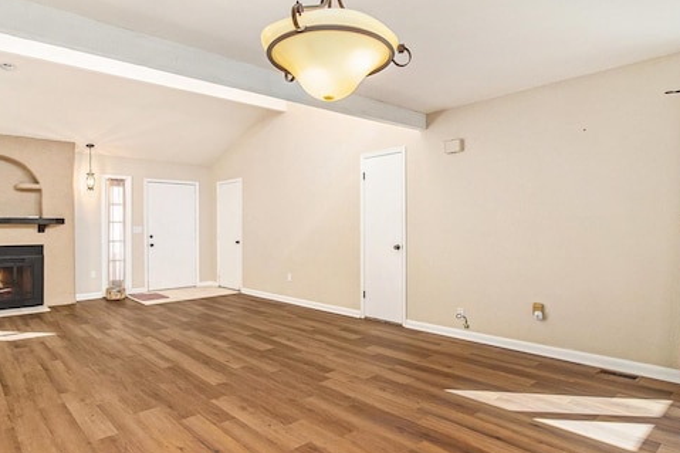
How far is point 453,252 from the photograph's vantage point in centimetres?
462

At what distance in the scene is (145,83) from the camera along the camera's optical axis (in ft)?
17.6

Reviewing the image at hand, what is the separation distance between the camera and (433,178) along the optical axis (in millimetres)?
4806

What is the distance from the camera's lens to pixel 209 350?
4.11 meters

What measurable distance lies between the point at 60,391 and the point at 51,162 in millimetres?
4736

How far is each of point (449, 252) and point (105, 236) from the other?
6.00m

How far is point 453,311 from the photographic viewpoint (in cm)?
461

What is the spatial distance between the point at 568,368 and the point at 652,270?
104 cm

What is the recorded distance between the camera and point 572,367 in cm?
360

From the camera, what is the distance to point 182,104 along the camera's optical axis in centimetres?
619

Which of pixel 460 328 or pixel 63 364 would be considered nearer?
pixel 63 364

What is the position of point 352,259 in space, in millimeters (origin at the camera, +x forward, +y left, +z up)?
(5688, -172, -450)

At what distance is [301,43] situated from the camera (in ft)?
4.89

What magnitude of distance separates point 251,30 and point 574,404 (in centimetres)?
329

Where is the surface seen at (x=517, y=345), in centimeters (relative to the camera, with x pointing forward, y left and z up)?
(409, -174, -118)

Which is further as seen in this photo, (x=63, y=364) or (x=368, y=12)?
(x=63, y=364)

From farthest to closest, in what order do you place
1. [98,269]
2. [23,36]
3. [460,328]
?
[98,269], [460,328], [23,36]

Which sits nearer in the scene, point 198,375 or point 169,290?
point 198,375

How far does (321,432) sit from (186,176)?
702 centimetres

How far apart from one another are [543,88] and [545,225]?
4.14 ft

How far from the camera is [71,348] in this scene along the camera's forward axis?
164 inches

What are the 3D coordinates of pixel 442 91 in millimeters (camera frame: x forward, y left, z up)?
(4045, -971, 1277)

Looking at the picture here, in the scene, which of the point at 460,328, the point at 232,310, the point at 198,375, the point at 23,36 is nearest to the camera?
the point at 23,36
